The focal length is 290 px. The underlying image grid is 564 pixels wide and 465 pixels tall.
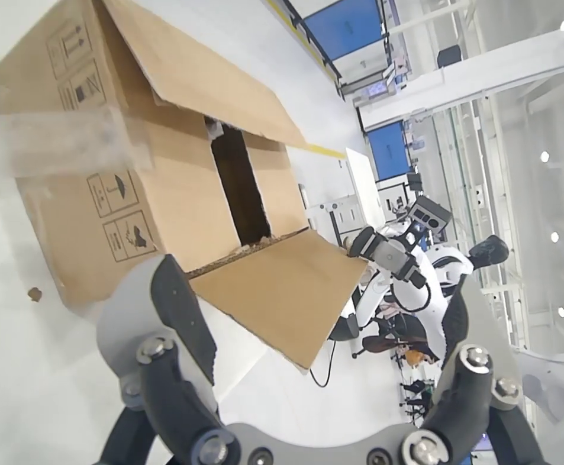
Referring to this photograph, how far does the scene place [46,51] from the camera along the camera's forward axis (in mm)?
252

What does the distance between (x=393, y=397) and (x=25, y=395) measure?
504.9 centimetres

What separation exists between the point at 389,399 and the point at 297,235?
4533mm

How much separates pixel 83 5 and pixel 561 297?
8.463 metres

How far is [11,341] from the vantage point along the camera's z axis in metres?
0.258

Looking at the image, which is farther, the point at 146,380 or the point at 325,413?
the point at 325,413

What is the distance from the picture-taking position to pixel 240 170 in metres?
0.408

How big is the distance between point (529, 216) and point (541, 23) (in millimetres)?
3921

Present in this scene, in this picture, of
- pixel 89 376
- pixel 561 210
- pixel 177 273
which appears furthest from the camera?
pixel 561 210

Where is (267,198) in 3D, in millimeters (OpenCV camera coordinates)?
(-18, -46, 405)

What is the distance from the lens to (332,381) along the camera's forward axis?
241.1 cm

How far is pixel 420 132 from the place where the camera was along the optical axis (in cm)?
678.5

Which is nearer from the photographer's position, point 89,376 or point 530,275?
point 89,376

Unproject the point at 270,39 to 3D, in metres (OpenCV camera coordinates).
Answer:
(-0.106, -1.854, 2.906)

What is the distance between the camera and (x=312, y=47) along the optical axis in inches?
168.83

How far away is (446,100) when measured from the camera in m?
5.883

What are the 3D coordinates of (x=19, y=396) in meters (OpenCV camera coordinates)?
(-0.231, 0.143, 0.248)

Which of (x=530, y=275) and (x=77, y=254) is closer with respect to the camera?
(x=77, y=254)

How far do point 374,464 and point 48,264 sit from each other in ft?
1.167

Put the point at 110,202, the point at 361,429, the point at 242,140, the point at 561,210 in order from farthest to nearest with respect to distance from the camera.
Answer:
the point at 561,210 → the point at 361,429 → the point at 242,140 → the point at 110,202

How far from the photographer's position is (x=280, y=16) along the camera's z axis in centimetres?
330.6

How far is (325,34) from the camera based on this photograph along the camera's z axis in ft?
13.461

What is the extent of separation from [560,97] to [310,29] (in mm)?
5653
